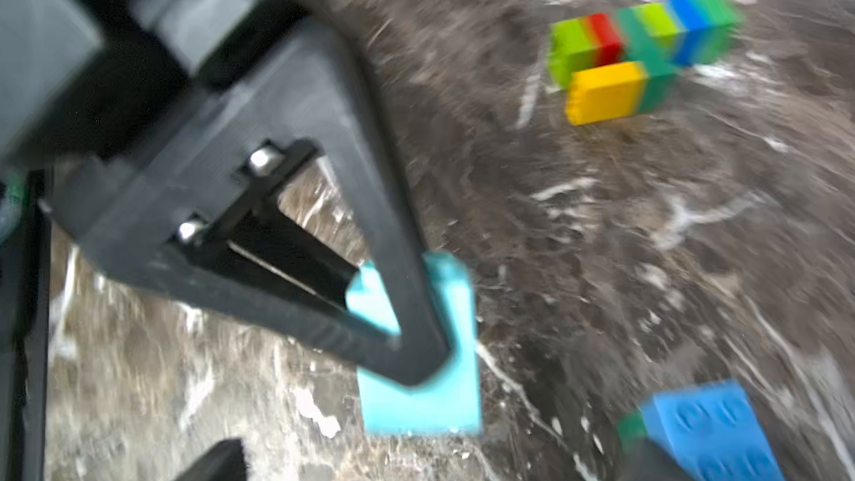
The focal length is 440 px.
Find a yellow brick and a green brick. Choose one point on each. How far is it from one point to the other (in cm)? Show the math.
Yellow brick: pixel (606, 90), depth ≈ 27.6 cm
Green brick: pixel (572, 57), depth ≈ 29.3 cm
Difference in the image plane ≈ 2.9 cm
Depth difference = 29.3 − 27.6 = 1.7 cm
Straight-line distance = √(difference in the image plane² + depth difference²) = √(2.9² + 1.7²) = 3.4 cm
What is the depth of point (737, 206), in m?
0.256
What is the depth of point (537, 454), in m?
0.205
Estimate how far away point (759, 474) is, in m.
0.143
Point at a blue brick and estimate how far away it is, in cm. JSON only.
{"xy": [688, 11], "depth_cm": 29.7}
